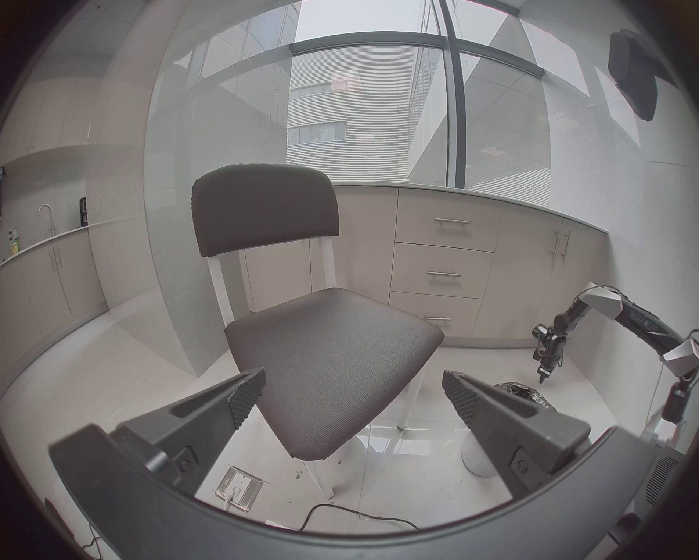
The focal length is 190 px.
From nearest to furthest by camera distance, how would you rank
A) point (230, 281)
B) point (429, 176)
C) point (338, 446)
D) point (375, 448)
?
point (338, 446), point (375, 448), point (230, 281), point (429, 176)

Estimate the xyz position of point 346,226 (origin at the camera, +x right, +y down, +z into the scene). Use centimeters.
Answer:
(-1.4, -22.6, 79.4)

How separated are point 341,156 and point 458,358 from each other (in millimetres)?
1421

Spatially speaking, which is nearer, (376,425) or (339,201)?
(376,425)

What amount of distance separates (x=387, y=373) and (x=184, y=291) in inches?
31.32

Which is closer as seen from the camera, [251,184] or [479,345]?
[251,184]

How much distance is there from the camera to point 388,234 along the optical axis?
0.772m

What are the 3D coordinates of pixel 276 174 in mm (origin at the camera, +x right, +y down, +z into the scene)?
(-178, -255, 411)

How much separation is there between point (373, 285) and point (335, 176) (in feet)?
2.719

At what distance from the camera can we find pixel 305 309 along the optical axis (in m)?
0.472

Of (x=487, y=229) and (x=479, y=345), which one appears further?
(x=479, y=345)

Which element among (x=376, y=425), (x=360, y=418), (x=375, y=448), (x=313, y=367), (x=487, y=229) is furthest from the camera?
(x=487, y=229)

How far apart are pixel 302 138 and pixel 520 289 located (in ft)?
5.320

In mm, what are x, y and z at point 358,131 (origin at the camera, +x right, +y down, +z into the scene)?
(56, -977, 1059)

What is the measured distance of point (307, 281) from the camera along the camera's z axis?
909 mm

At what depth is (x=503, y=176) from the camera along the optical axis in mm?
922

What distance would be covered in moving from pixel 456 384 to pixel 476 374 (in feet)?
3.230

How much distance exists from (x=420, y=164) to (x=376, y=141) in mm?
323

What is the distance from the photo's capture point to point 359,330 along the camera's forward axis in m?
0.390

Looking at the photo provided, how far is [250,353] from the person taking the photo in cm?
30.9

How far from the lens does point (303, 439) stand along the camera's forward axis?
0.175 m

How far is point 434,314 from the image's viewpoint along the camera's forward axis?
0.862 meters

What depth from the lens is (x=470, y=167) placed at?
37.75 inches
